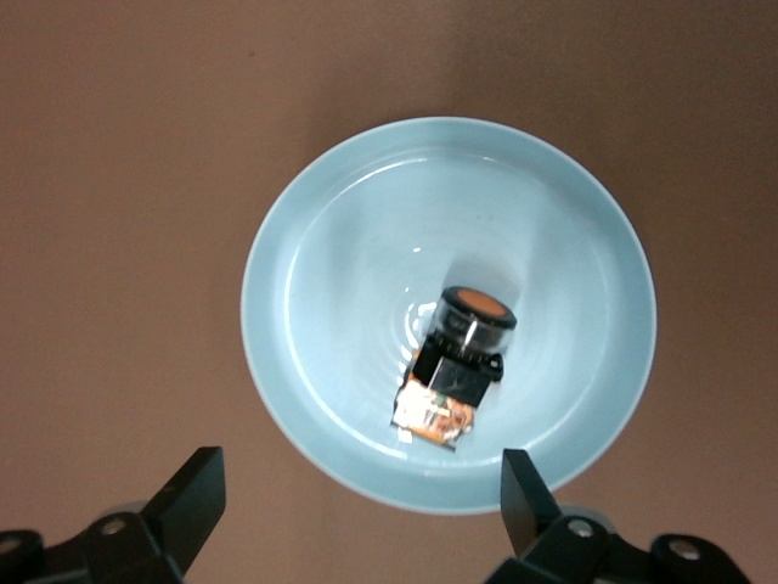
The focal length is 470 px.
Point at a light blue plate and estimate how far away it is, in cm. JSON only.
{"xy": [417, 207], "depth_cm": 21.5}
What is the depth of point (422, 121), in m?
0.20
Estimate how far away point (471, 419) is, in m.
0.21
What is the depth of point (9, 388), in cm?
28.5
